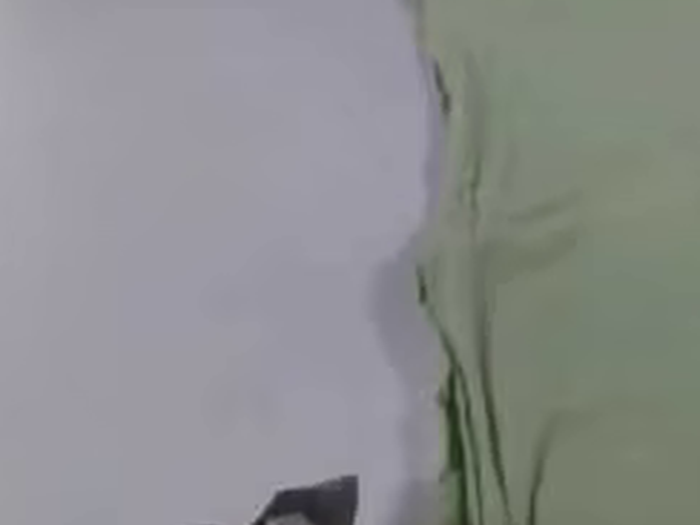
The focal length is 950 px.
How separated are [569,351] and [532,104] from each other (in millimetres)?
163

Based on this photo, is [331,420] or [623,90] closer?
[331,420]

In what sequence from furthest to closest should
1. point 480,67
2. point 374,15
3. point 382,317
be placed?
point 374,15 > point 480,67 > point 382,317

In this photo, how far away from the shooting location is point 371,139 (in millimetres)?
395

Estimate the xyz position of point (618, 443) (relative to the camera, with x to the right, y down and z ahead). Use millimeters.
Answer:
(75, 51, 257)

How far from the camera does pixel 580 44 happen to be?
0.469 meters

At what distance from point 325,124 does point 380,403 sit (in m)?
0.161

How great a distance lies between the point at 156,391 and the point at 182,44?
22.5 centimetres

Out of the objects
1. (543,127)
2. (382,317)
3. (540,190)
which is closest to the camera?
(382,317)

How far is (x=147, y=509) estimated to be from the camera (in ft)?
0.822

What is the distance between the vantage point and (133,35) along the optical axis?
0.465 m

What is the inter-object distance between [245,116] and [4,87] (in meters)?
0.102

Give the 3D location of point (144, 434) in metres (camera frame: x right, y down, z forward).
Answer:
(-0.055, 0.047, 0.270)

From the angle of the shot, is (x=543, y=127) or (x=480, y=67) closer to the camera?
(x=543, y=127)

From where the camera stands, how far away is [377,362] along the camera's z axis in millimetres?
292

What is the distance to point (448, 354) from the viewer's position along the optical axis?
286 mm

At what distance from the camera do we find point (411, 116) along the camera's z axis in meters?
0.411

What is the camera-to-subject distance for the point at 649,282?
12.54 inches

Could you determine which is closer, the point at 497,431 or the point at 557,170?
the point at 497,431

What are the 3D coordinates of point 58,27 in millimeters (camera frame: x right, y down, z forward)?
(-135, -111, 470)

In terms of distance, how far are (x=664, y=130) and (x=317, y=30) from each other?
0.178m

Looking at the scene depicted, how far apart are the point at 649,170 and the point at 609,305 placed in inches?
3.73

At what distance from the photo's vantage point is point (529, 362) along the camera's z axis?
0.936 ft
